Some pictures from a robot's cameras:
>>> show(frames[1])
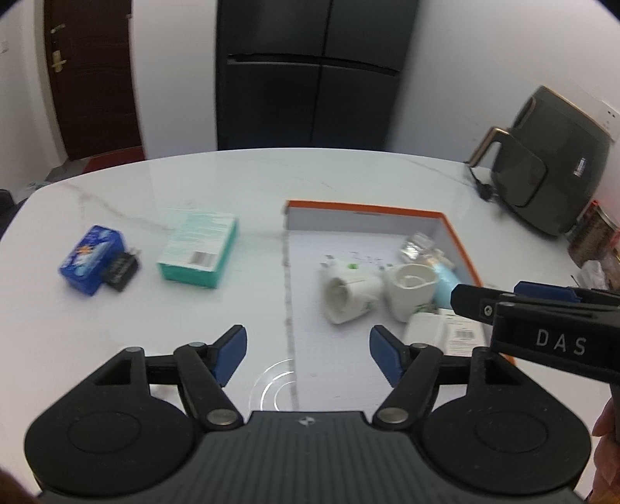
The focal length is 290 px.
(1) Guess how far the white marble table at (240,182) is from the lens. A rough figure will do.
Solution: Roughly 46 centimetres
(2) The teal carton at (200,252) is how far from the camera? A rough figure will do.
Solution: Roughly 31 centimetres
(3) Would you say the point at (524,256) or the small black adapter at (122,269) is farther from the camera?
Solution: The point at (524,256)
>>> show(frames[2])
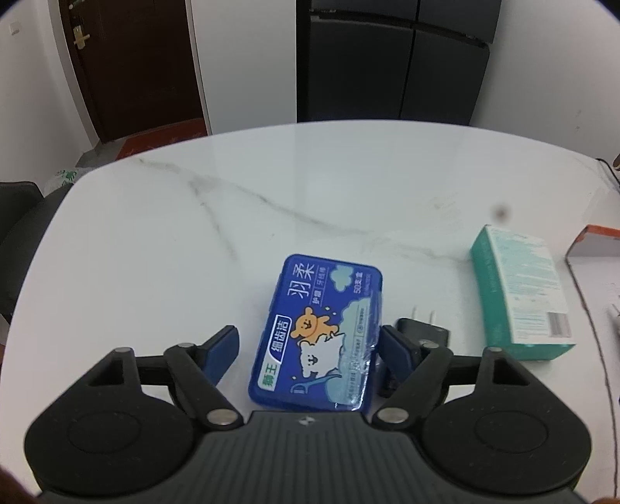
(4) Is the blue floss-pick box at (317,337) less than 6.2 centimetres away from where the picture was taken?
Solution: No
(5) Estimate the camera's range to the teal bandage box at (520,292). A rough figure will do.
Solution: Roughly 16 centimetres
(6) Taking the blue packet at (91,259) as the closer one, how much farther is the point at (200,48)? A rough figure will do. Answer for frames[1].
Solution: Roughly 56 centimetres
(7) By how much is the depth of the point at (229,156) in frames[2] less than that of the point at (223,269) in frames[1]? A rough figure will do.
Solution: 5 centimetres
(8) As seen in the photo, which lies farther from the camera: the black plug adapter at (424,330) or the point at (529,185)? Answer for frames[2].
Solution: The point at (529,185)
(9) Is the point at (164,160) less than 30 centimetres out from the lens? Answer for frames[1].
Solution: No
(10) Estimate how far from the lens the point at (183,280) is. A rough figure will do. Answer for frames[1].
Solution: Roughly 31 centimetres
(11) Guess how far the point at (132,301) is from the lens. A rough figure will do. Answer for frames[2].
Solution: Roughly 19 centimetres
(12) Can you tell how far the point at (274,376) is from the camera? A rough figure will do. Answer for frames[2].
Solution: Roughly 13 centimetres
